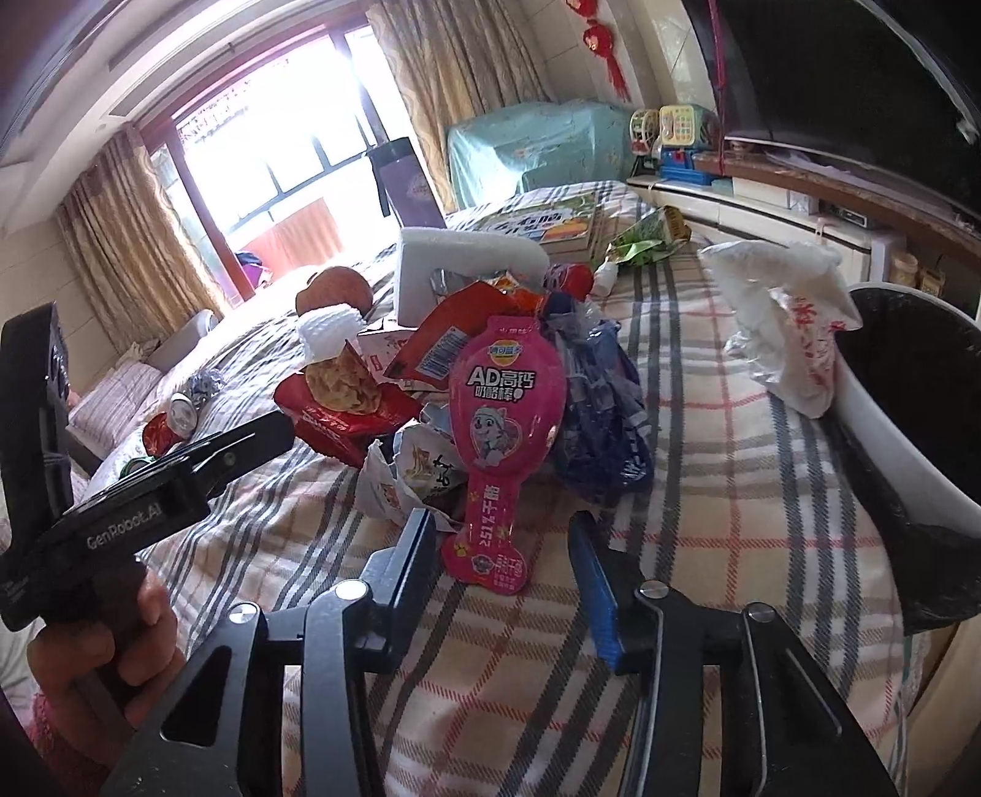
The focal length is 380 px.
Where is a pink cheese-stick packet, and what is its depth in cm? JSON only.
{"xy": [506, 377], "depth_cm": 13.5}
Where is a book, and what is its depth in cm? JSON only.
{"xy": [563, 225], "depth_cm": 36.5}
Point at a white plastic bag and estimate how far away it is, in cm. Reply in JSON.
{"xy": [788, 297], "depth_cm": 12.6}
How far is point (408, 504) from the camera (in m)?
0.14
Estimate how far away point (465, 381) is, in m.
0.14
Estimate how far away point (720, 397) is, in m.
0.17
